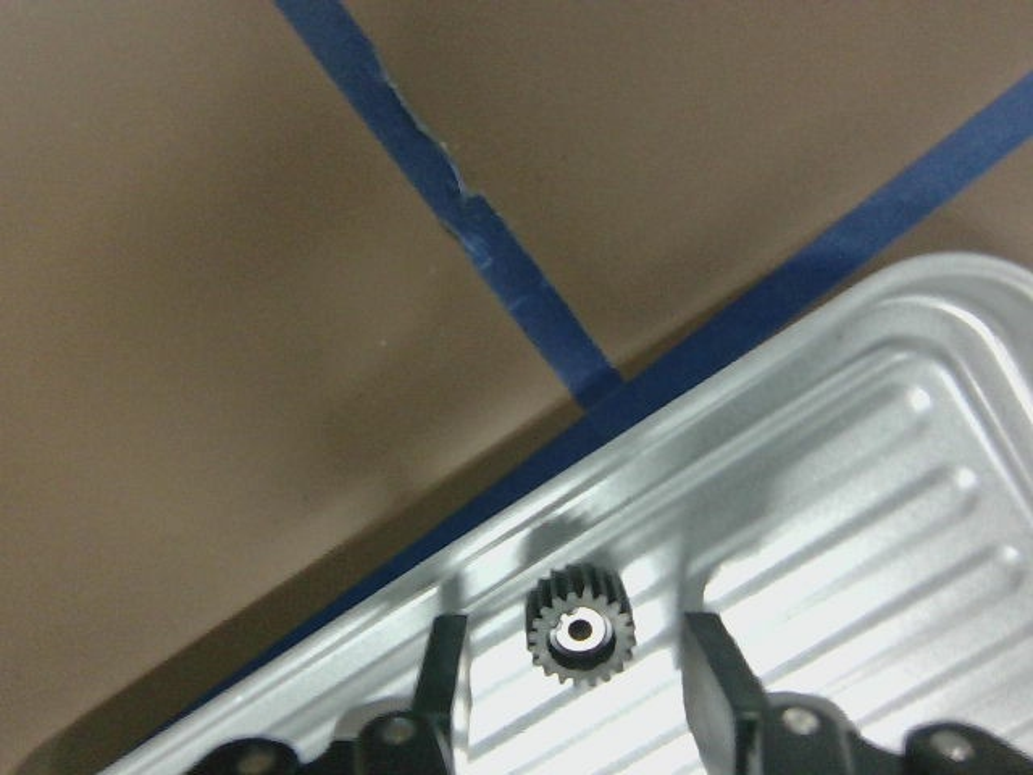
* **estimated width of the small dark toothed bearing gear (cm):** 2
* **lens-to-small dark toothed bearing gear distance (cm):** 14
